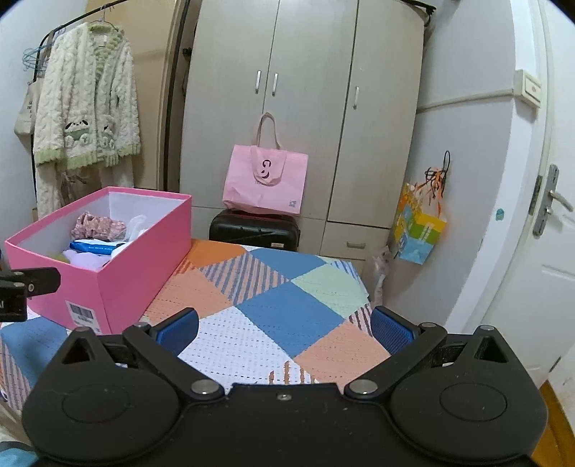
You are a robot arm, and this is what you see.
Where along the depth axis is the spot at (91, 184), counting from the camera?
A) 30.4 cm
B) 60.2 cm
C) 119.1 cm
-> C
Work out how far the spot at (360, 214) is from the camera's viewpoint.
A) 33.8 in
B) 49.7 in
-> B
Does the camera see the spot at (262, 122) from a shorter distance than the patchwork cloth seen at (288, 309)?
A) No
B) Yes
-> A
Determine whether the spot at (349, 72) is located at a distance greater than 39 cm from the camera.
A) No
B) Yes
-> B
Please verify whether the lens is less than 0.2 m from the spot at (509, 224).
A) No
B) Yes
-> A
